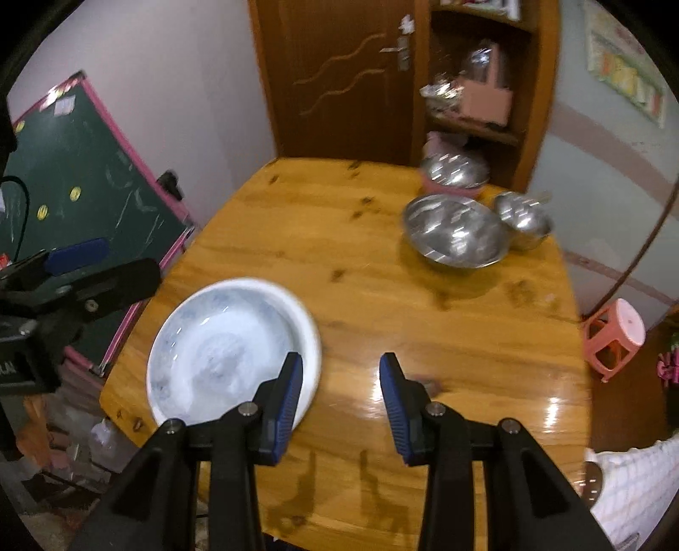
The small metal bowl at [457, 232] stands 5.1 cm high.
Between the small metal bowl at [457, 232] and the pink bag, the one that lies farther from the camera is the pink bag.
